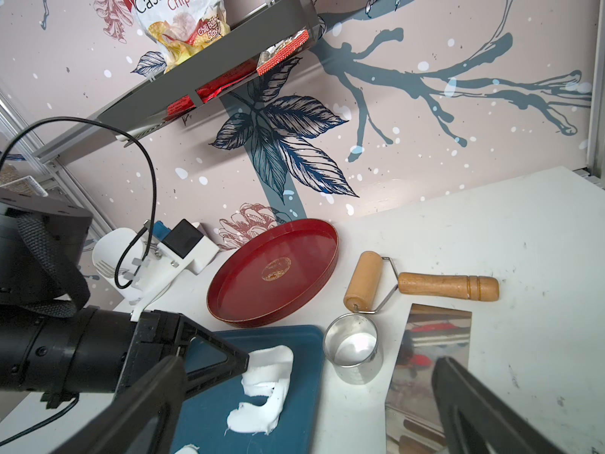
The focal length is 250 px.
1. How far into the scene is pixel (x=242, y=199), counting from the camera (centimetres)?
68.3 centimetres
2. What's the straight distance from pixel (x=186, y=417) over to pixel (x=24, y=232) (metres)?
0.297 metres
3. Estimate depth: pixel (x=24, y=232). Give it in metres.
0.165 metres
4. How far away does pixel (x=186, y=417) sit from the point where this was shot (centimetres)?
34.6 centimetres
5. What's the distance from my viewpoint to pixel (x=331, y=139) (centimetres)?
56.5 centimetres
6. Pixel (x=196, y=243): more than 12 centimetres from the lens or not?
Yes
